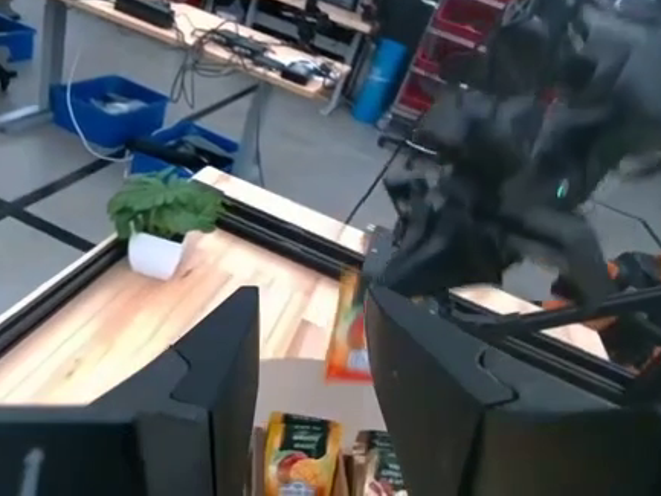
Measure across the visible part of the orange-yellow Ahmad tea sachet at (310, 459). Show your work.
Real size ≈ 6.5 cm
Edges: (264, 452), (336, 463)
Apparent size = √((336 - 264)² + (463 - 452)²) = 73 px
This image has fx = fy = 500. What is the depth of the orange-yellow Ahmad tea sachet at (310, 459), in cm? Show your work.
Depth = focal length × real size / apparent size = 500 × 6.5 / 73 = 44.5 cm
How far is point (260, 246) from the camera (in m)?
0.77
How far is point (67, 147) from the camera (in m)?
2.58
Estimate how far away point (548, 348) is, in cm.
73.4
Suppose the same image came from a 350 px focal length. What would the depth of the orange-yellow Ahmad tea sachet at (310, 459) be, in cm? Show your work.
Depth = focal length × real size / apparent size = 350 × 6.5 / 73 = 31.2 cm
